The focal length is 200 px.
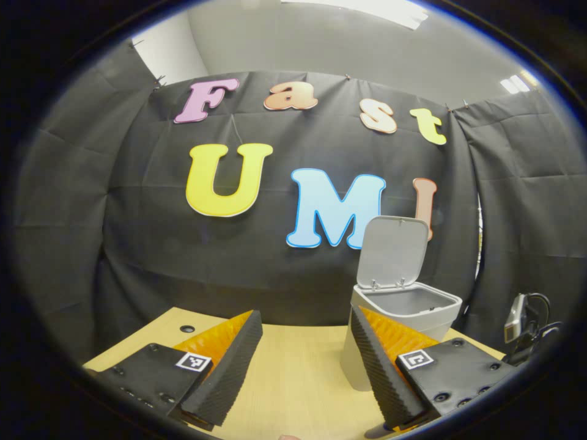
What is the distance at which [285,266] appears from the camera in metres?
0.755

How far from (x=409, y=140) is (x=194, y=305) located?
56.09 inches

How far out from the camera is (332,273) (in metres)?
0.756

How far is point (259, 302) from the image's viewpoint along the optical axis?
74.0cm

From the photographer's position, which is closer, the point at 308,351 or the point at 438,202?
the point at 308,351

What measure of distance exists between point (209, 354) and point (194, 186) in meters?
0.805

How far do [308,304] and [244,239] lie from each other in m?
0.407

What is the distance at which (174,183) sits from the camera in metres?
0.744

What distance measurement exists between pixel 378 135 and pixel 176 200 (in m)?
1.009

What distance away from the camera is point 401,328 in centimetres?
9.5

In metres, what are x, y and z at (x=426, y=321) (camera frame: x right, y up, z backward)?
(0.247, -0.215, -0.256)

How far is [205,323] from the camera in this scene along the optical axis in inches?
25.42

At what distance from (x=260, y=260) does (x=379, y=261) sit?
45.8 centimetres

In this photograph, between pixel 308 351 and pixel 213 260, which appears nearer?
pixel 308 351

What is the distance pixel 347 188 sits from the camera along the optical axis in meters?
0.793

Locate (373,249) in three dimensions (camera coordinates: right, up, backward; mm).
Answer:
(208, -85, -476)

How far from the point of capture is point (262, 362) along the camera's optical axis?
1.461 ft

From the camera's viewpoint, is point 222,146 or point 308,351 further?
point 222,146

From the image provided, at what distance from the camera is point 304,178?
0.767m

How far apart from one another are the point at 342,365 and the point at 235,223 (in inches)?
27.21

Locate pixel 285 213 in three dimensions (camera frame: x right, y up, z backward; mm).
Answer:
(-33, 29, -768)
